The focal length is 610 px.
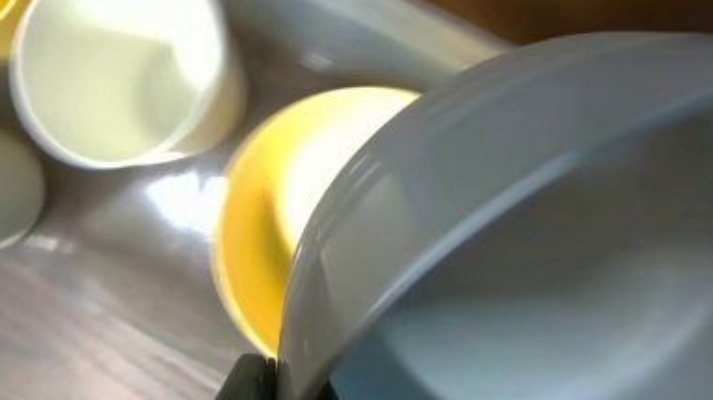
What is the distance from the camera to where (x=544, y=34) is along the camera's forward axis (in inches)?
11.35

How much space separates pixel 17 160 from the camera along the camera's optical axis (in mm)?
254

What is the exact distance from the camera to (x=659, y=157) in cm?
12.6

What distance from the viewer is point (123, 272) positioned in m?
0.287

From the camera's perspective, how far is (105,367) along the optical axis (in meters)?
0.289

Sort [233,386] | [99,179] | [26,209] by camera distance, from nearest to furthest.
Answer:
[233,386] → [26,209] → [99,179]

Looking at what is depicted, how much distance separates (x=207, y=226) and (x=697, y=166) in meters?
0.212

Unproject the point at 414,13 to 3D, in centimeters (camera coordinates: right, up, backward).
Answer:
(2.6, 8.7, -28.6)

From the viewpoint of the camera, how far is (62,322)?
0.943 ft

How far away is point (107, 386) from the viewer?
0.289 metres

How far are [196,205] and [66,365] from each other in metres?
0.106

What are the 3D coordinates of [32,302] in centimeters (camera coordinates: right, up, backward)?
(-16.3, -5.2, -28.7)

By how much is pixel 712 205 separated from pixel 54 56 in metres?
0.195

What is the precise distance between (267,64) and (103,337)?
0.157 metres

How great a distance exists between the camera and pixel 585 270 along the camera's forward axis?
13.5 centimetres

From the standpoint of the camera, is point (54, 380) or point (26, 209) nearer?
point (26, 209)

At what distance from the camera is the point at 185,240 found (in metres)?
0.287

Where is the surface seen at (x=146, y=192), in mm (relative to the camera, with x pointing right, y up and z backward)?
(-103, 4, -285)

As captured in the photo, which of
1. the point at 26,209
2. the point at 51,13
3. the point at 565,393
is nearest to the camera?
the point at 565,393

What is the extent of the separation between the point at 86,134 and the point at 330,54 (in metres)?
0.126

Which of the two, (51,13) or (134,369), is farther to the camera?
(134,369)

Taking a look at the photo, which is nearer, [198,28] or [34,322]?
[198,28]

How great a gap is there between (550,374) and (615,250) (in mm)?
32
